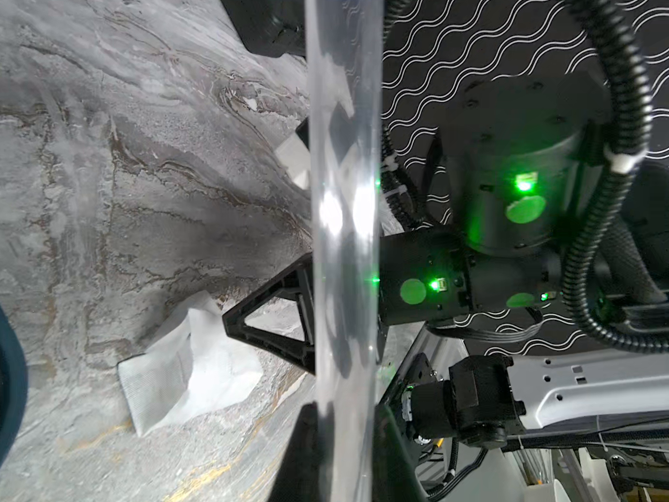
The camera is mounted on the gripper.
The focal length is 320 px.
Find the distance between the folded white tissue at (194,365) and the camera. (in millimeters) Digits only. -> 225
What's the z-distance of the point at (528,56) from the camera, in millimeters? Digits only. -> 523
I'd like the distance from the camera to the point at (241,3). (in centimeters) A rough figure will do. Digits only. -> 43
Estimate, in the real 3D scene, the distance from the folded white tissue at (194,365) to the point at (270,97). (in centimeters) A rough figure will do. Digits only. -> 37
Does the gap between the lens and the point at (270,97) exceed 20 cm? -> Yes.
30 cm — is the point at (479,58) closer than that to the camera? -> No.
